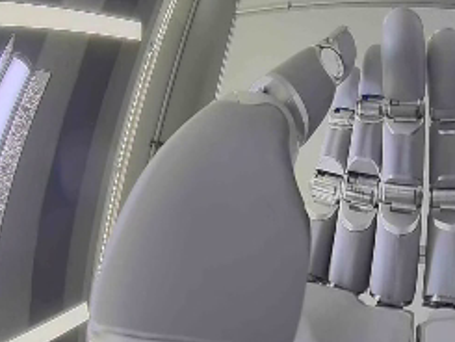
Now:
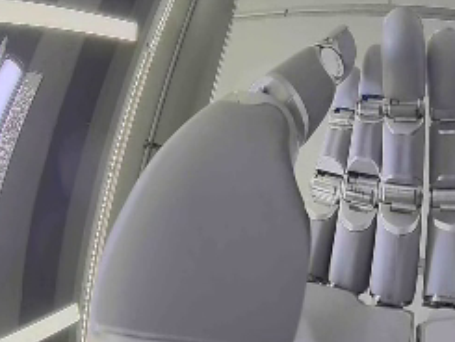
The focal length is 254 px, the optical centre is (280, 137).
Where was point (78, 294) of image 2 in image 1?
[87, 294]
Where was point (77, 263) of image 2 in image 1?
[85, 262]
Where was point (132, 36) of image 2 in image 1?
[137, 35]
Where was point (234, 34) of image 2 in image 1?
[238, 29]
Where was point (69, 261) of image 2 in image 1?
[78, 260]
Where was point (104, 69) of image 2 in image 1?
[109, 69]
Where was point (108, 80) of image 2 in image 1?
[113, 80]
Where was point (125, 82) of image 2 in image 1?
[130, 81]
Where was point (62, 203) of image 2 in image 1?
[69, 204]
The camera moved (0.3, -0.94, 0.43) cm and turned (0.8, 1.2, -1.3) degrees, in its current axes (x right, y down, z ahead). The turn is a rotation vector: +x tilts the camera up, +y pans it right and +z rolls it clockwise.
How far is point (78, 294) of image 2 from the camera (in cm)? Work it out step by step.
Match in image 1: (87, 294)
Lens distortion: too large to triangulate
Depth by eye ≈ 113.4 cm
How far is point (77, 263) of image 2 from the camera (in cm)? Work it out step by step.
Match in image 1: (85, 262)
Lens distortion: too large to triangulate
Depth by eye ≈ 121.3 cm
